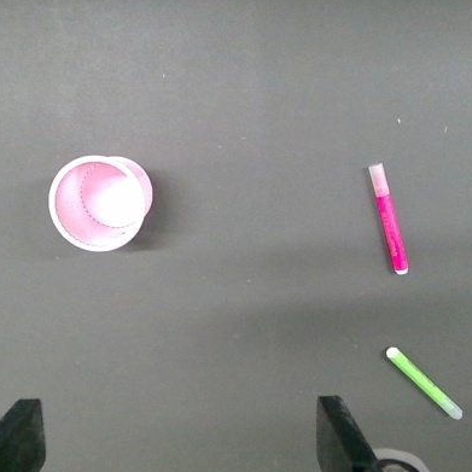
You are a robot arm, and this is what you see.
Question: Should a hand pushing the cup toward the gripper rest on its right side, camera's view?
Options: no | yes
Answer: no

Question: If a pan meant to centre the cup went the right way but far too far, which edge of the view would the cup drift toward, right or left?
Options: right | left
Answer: right

